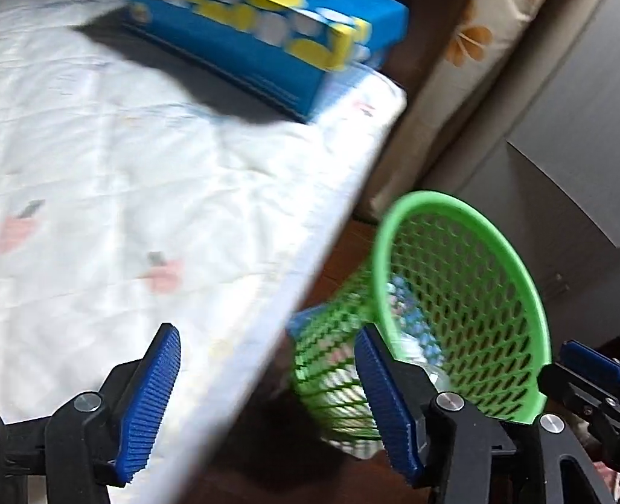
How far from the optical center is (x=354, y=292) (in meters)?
0.354

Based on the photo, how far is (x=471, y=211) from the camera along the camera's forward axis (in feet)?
1.342

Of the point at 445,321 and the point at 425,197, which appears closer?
the point at 425,197

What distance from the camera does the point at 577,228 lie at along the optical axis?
63.1 cm

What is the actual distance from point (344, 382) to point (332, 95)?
261 millimetres

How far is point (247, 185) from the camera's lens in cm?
22.7

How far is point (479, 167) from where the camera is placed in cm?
66.3

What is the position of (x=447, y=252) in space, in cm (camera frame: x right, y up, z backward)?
(17.6, -0.2, -45.3)

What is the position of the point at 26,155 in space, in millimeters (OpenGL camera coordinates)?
(-184, 63, -185)

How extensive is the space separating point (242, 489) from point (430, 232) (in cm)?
57.9

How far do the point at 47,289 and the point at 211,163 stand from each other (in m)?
0.128

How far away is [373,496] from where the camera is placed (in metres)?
0.684

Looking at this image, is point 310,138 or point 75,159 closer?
point 75,159

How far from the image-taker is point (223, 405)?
0.163m

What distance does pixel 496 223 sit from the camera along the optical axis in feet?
2.366

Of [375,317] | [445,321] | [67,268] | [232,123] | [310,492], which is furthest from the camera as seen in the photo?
[310,492]

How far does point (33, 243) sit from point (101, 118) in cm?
10.9

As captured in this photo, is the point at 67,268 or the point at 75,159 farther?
the point at 75,159

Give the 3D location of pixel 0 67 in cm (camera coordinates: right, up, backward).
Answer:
(-27.4, 16.6, -21.6)

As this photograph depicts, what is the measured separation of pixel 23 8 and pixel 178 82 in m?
0.284

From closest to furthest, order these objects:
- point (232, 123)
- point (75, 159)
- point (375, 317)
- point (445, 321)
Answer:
1. point (75, 159)
2. point (232, 123)
3. point (375, 317)
4. point (445, 321)

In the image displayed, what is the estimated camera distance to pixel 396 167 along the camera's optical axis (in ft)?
2.829

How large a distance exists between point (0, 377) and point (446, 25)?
1.496 feet
